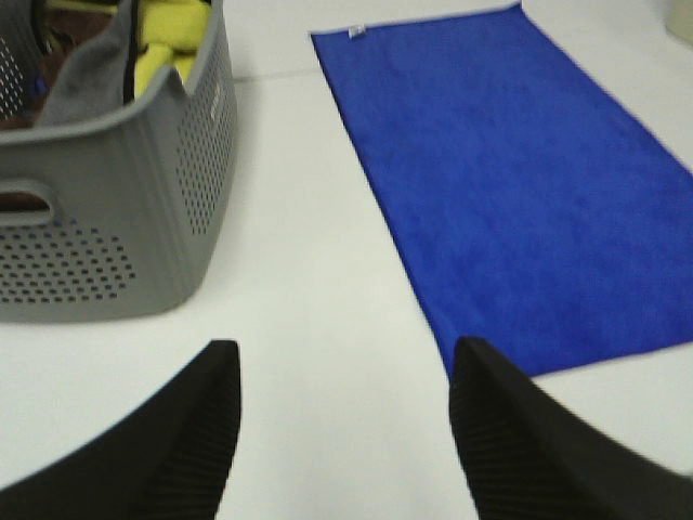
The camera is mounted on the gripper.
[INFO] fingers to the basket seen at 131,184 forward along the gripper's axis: 23.4 centimeters.
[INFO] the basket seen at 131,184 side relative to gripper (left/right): Left.
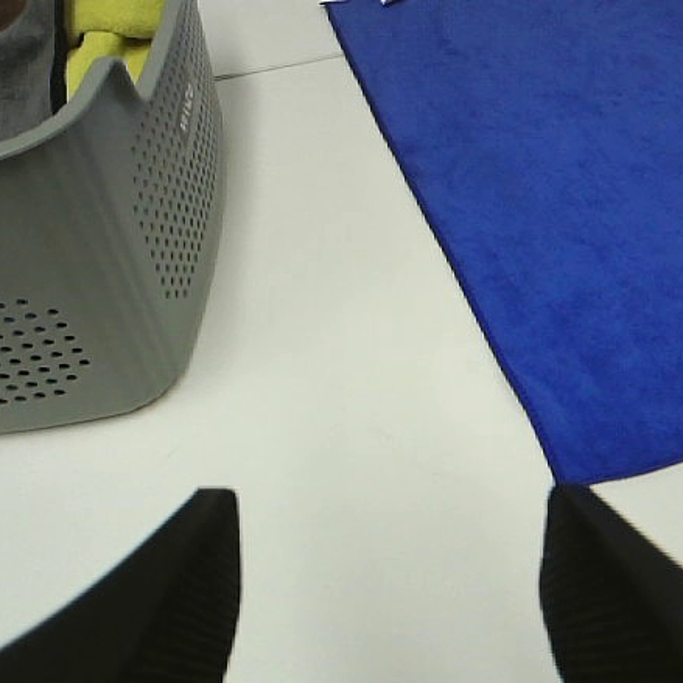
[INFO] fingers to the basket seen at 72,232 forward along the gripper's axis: 23.4 centimeters.
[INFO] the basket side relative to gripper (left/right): Left.
